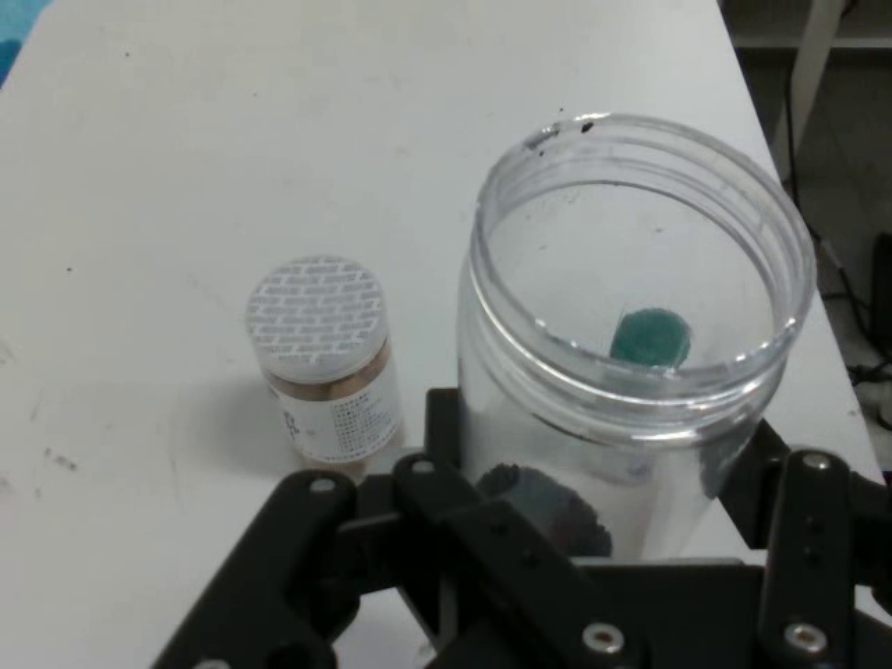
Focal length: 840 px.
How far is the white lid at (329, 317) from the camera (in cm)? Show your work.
True size ≈ 6.1 cm
Opposite edges: (249, 330), (384, 309)
Size in pixels = √((384 - 249)² + (330 - 309)²) = 137 px
Distance = focal length × true size / size in pixels = 840 × 6.1 / 137 = 37.4 cm
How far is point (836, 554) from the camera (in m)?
0.113
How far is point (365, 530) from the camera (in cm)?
13.5
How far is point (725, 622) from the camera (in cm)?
10.6
